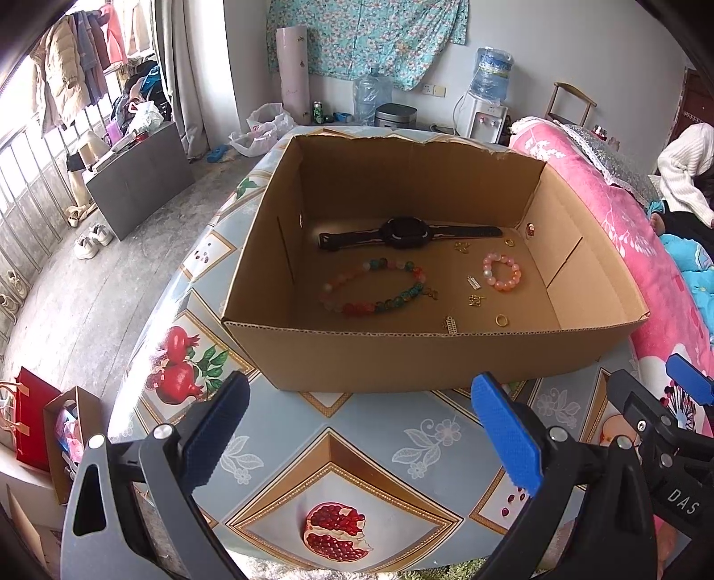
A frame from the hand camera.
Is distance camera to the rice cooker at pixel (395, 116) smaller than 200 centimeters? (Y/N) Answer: Y
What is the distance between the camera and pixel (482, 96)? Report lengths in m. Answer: About 1.30 meters
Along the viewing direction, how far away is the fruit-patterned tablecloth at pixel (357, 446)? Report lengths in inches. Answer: About 7 inches
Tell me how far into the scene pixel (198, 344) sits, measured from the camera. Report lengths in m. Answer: About 0.23 meters
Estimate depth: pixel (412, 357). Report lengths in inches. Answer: About 6 inches
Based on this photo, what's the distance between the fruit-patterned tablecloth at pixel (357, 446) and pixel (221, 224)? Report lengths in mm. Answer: About 317 millimeters
